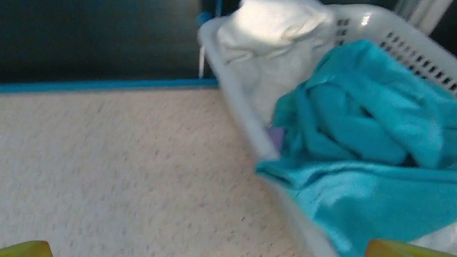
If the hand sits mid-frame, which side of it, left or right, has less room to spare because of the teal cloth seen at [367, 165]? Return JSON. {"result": "right"}
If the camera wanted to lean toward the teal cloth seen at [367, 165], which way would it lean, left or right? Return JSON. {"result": "right"}
